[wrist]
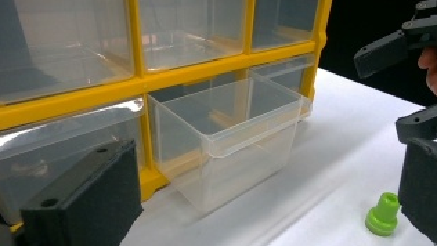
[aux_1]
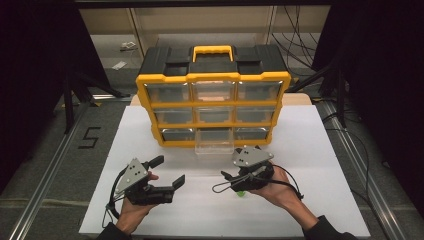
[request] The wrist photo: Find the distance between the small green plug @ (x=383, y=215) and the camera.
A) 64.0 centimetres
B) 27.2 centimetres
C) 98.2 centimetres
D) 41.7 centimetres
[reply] B
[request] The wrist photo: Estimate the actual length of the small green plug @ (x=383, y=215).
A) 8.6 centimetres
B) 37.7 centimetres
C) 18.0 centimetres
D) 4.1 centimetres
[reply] D
